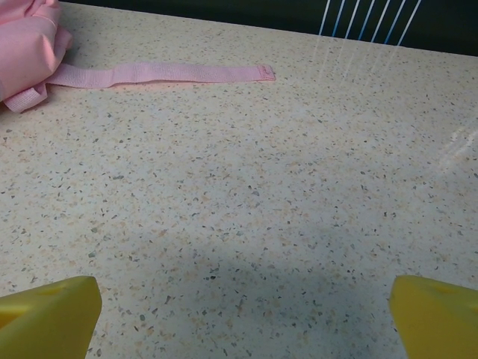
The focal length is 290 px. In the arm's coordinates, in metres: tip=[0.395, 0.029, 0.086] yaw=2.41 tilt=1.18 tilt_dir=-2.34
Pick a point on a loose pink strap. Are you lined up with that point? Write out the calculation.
Loose pink strap: pixel (156, 74)
Spot straight below the gripper: (231, 346)
Offset right in the picture ≈ -0.082 m
Offset up in the picture ≈ 0.246 m
Picture right, in the arm's axes = (cos(yaw), sin(yaw)) = (cos(2.41), sin(2.41)) = (-0.744, 0.668)
Picture up, in the arm's axes = (-sin(yaw), cos(yaw)) = (-0.668, -0.744)
Move = offset right × picture right + offset up × picture up = -0.082 × (-0.744, 0.668) + 0.246 × (-0.668, -0.744) = (-0.103, -0.238) m
Goal = tip + move = (0.395, 0.029) + (-0.103, -0.238) = (0.292, -0.209) m
Distance to move = √((-0.103)² + (-0.238)²) = 0.259 m
Lined up (within 0.02 m)? 0.259 ≥ 0.02, so no
